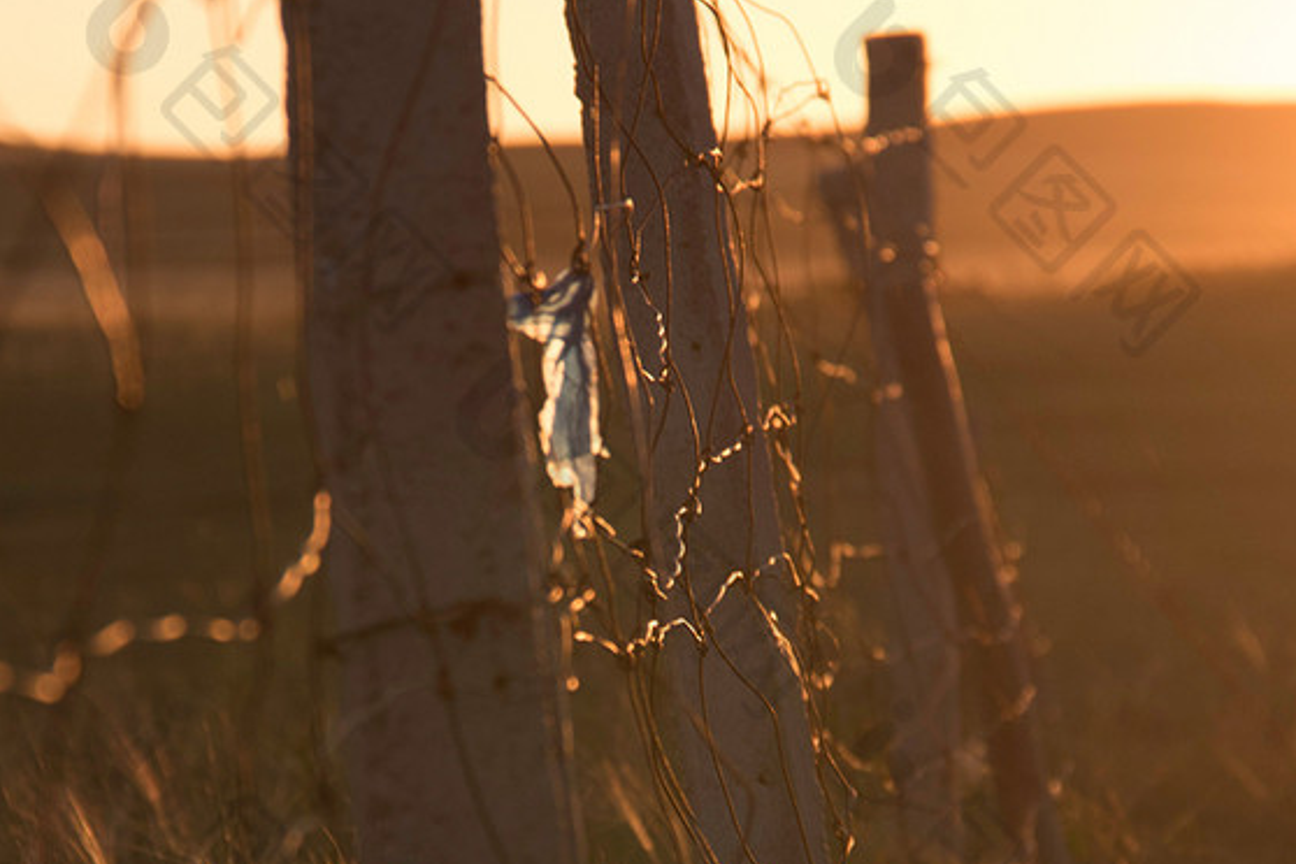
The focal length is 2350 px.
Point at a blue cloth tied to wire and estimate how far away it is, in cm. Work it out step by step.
Location: (565, 377)
Opposite edges: (553, 279), (584, 502)
Size in pixels = √((584 − 553)² + (502 − 279)²) = 225 px
Real size ≈ 15.2 cm
Distance from the camera = focal length × real size / size in pixels = 2350 × 15.2 / 225 = 158.8 cm
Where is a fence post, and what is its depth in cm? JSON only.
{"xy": [428, 544], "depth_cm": 124.3}
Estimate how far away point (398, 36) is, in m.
1.243
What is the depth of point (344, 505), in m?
1.246
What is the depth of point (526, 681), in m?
1.249
